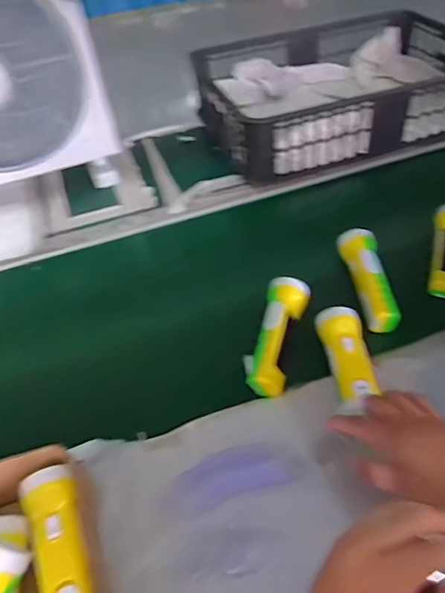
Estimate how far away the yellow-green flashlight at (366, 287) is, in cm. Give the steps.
Endpoints: (352, 228), (387, 333)
Real span ≈ 16.0 cm
Span in the image = √((387 - 352)² + (333 - 228)²) = 111 px
Focal length ≈ 470 px
Distance = focal length · real span / span in the image = 470 · 16.0 / 111 = 67.7 cm
